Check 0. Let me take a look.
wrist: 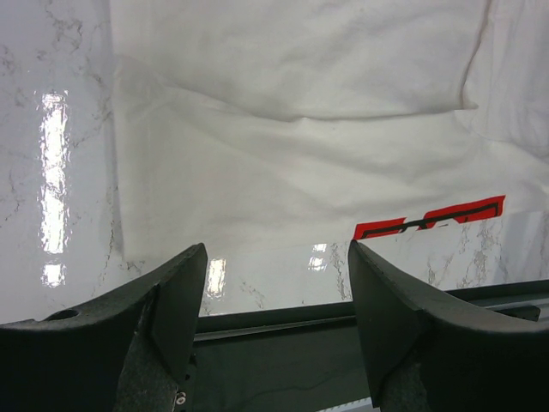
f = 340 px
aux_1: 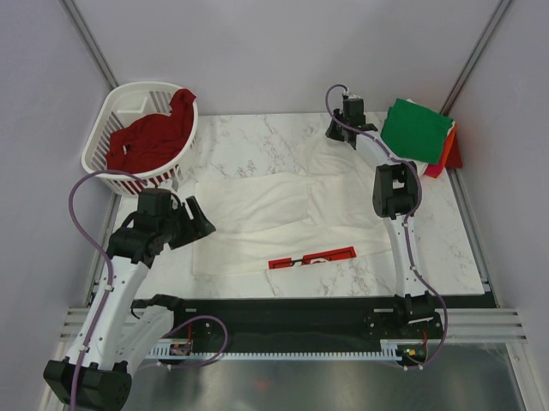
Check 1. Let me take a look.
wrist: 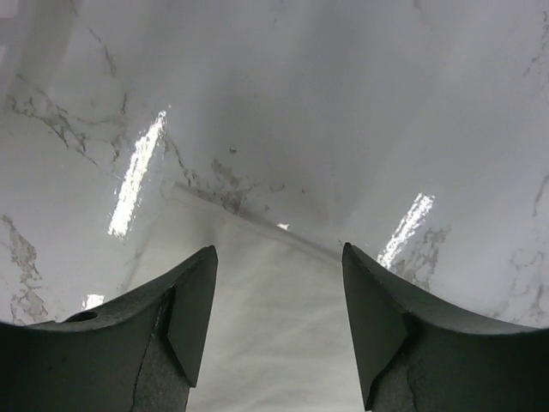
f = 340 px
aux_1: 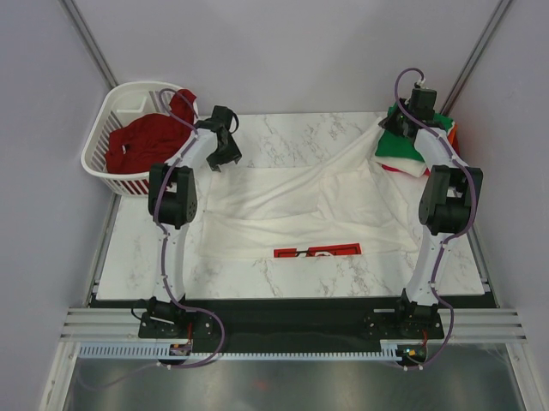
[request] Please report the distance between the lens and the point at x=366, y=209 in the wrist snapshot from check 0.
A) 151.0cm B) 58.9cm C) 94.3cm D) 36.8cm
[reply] D
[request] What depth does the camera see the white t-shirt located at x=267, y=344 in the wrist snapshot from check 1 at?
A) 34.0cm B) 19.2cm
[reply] B
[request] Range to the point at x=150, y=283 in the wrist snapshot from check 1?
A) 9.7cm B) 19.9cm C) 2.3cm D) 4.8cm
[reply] A
